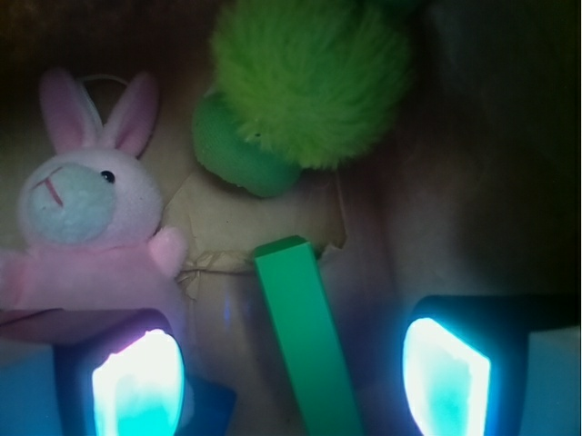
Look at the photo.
Question: Estimate depth: the surface at (183, 223). Answer in a sentence.
Answer: It's about 0.112 m away.

Question: Does the surface at (440, 272) sit beyond the 0.07 m mark from the camera? True or false?
Answer: true

Question: From this vantage point, how far off is the surface at (13, 225)? Tell me briefly.
Answer: 0.102 m, roughly.

Question: Estimate the true distance between the surface at (183, 223) and the surface at (252, 222). Tell me briefly.
Answer: Close to 0.026 m.

Question: How far back from the lens is the surface at (252, 222)? Answer in a sentence.
Answer: It's roughly 0.114 m from the lens.

